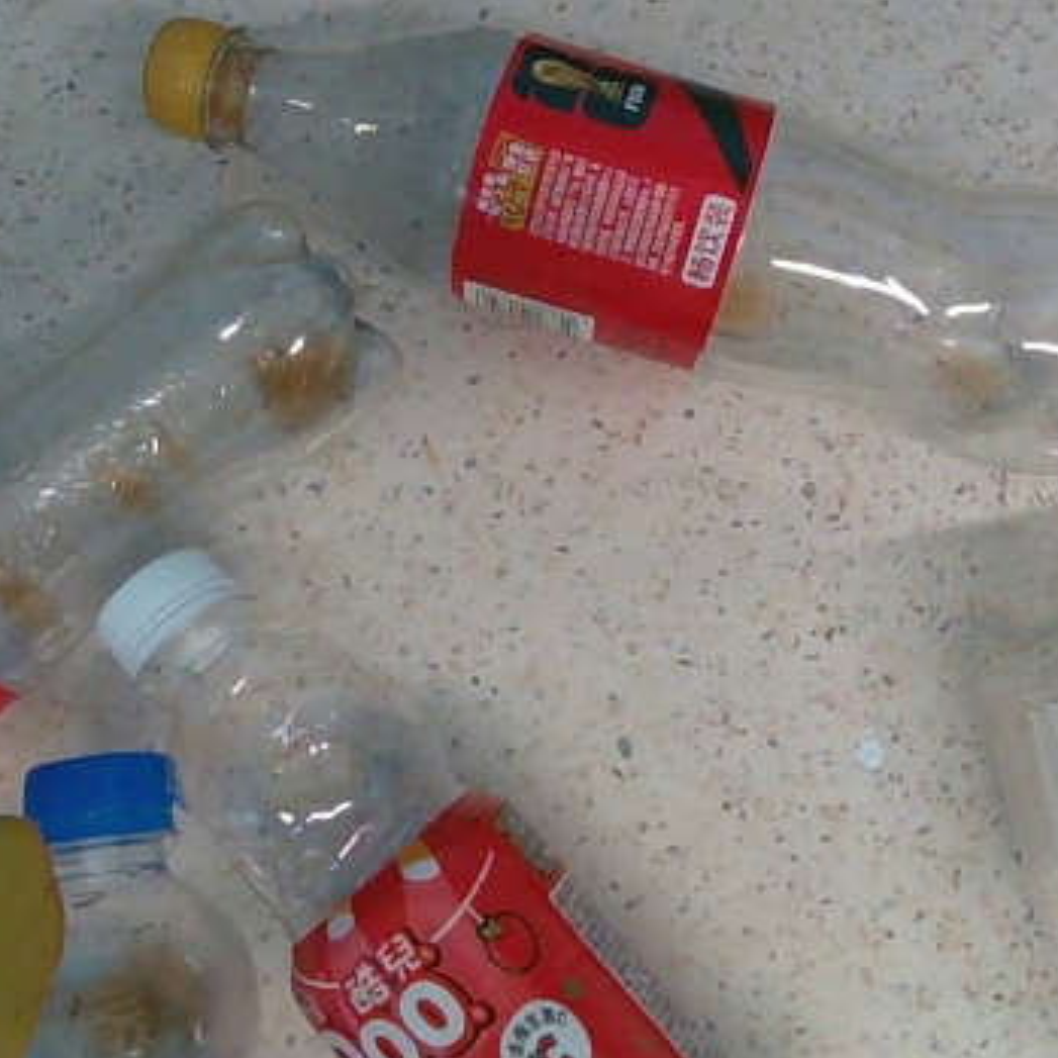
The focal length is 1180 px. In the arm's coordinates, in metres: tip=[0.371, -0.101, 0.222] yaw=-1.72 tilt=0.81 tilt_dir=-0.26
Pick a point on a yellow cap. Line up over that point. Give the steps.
Yellow cap: pixel (186, 80)
Where the gripper would land: (553, 869)
Offset right in the image ≈ -0.095 m
Offset up in the image ≈ 0.184 m
Image right, in the arm's axes = (cos(yaw), sin(yaw)) = (cos(-1.72), sin(-1.72)) = (-0.149, -0.989)
Image up, in the arm's axes = (-sin(yaw), cos(yaw)) = (0.989, -0.149)
Move = offset right · image right + offset up · image up = -0.095 · (-0.149, -0.989) + 0.184 · (0.989, -0.149) = (0.196, 0.067) m
Target = tip + move = (0.371, -0.101) + (0.196, 0.067) = (0.567, -0.034) m
Distance to move = √(0.196² + 0.067²) = 0.207 m
Lined up before moving (within 0.02 m)? 0.207 ≥ 0.02, so no
